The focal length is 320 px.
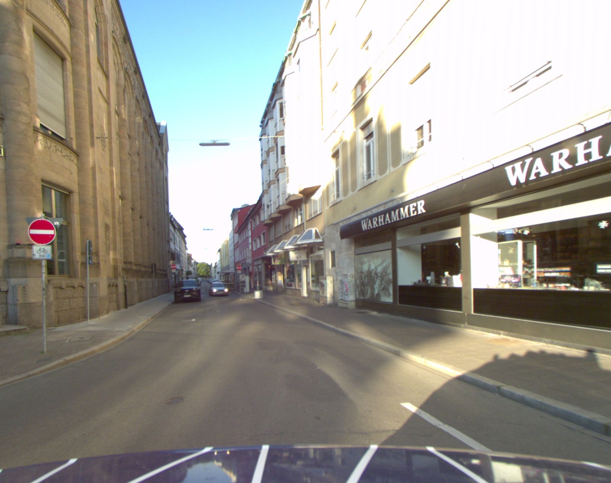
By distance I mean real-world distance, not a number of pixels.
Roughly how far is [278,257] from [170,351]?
1905 centimetres

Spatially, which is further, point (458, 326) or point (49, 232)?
point (458, 326)

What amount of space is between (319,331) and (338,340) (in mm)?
1584

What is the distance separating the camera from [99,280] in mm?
13124

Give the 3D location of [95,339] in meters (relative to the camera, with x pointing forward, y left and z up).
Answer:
(8.73, 6.41, -2.94)

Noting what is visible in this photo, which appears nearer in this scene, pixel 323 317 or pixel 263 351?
pixel 263 351

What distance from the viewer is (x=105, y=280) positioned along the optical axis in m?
13.9

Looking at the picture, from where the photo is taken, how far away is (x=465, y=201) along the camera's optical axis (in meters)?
8.00

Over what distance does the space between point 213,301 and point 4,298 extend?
50.6 feet

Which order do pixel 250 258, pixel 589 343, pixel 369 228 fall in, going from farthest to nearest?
pixel 250 258
pixel 369 228
pixel 589 343

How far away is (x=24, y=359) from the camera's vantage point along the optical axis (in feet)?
20.7

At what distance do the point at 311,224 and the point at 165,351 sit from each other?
13.8 metres

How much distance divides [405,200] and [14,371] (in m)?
10.3

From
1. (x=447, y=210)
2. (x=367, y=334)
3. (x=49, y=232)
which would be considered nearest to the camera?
(x=49, y=232)

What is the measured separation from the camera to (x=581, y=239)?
1157 centimetres

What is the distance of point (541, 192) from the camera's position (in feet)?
21.9

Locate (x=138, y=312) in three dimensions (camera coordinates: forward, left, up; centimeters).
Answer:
(1608, 913, -379)

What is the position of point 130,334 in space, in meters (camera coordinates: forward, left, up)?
(9.64, 5.81, -3.02)

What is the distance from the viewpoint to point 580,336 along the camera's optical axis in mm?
6241

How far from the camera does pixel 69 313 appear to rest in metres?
11.3

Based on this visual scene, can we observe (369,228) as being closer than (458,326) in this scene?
No

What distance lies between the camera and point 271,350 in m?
7.48

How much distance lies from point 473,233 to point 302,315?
7551 millimetres
